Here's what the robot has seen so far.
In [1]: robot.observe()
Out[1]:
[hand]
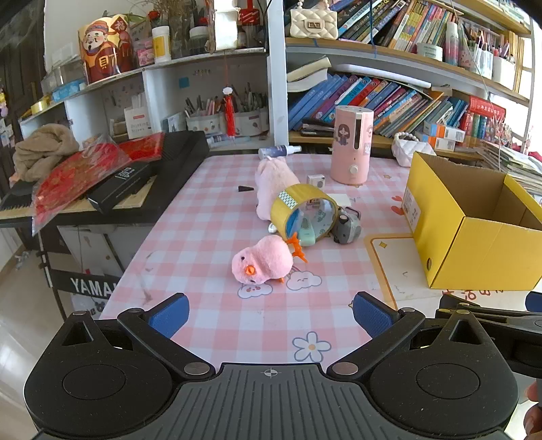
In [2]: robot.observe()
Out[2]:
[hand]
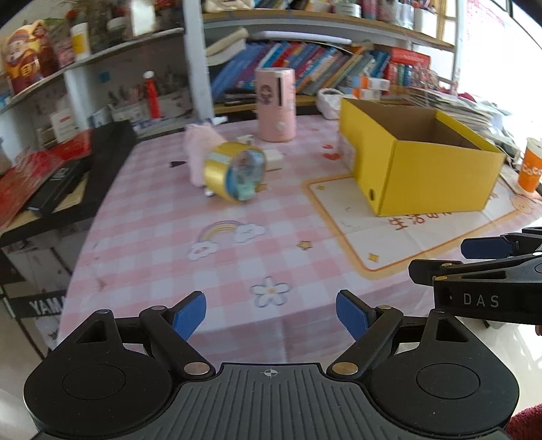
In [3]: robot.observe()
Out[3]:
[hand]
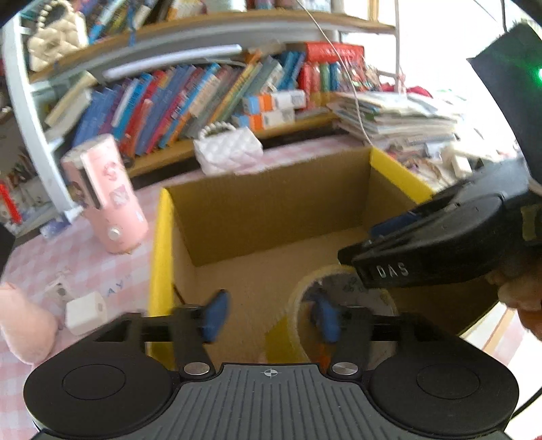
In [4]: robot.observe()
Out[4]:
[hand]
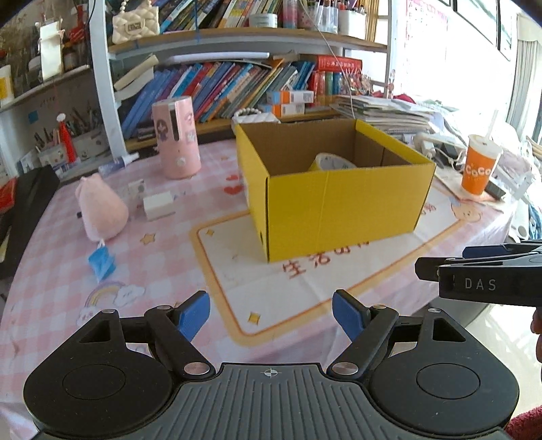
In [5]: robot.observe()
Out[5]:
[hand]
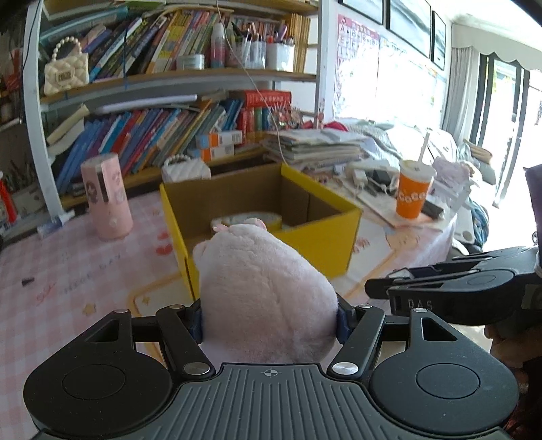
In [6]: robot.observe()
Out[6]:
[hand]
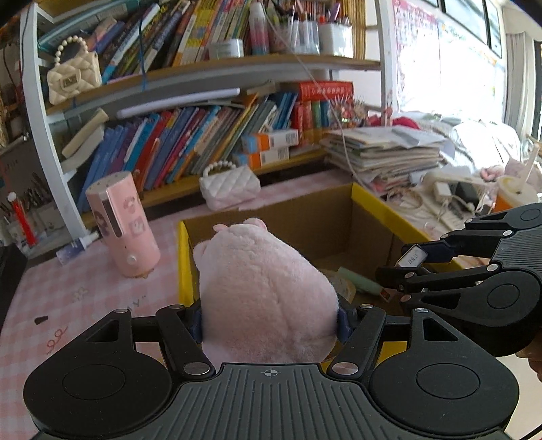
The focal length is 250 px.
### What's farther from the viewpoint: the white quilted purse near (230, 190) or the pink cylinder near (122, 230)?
white quilted purse

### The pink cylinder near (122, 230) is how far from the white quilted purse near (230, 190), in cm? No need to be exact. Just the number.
25

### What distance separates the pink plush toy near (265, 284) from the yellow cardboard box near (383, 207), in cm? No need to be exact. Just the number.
23

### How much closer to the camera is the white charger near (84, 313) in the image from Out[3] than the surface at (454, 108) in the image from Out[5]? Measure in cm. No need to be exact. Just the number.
232

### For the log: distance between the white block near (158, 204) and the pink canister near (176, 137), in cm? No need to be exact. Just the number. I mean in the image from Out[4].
15

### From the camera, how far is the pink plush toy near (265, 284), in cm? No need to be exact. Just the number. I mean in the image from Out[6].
11

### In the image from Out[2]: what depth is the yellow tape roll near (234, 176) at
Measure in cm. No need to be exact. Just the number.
35

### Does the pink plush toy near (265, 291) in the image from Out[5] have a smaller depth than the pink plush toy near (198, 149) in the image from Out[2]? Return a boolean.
true

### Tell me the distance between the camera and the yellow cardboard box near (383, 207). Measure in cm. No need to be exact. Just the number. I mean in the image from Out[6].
28

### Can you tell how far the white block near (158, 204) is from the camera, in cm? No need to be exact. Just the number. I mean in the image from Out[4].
38

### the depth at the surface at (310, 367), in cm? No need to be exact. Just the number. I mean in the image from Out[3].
6

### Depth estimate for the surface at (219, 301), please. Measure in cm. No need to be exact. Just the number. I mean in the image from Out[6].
11

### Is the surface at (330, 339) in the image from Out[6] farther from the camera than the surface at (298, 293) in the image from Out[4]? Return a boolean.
false

